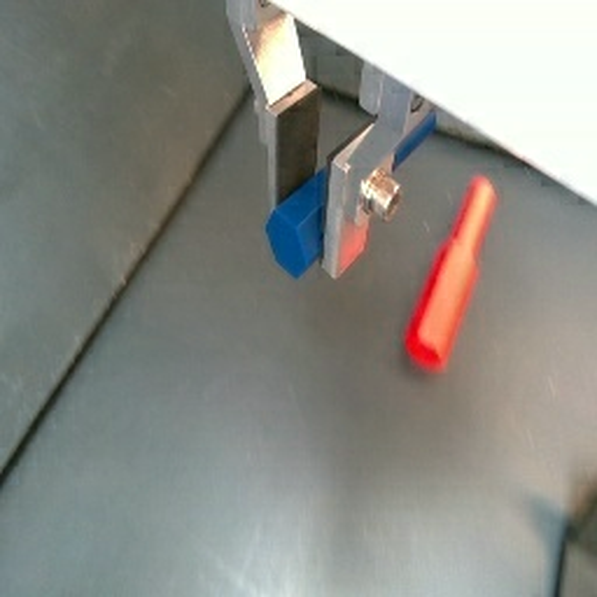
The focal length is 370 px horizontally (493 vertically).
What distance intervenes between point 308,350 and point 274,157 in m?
0.109

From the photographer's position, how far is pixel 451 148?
27.1 cm

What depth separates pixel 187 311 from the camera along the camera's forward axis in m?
0.242

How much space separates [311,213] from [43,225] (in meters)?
0.176

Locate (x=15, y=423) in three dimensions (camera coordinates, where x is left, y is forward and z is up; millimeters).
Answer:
(160, 209, -53)

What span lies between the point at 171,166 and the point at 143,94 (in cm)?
4.1

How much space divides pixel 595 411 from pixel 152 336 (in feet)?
0.844

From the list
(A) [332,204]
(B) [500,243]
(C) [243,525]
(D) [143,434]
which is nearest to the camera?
(A) [332,204]

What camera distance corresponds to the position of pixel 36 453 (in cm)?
21.6

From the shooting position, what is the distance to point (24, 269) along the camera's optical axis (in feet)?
0.699

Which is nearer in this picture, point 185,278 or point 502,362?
point 502,362

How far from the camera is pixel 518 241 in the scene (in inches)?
9.28

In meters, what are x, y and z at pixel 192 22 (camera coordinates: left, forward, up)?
(0.076, 0.279, 0.161)

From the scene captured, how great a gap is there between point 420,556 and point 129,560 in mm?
148

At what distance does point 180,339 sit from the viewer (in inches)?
9.22

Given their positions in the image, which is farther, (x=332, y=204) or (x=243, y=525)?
(x=243, y=525)

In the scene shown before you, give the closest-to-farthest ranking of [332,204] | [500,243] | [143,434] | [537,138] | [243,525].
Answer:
1. [537,138]
2. [332,204]
3. [243,525]
4. [143,434]
5. [500,243]

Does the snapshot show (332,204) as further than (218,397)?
No

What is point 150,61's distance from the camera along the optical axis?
25.9cm

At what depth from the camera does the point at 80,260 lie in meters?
0.231

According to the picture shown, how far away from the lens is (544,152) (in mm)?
61

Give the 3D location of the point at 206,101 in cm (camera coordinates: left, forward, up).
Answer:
(6.7, 28.6, 11.8)

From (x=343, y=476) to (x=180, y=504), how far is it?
0.291 feet
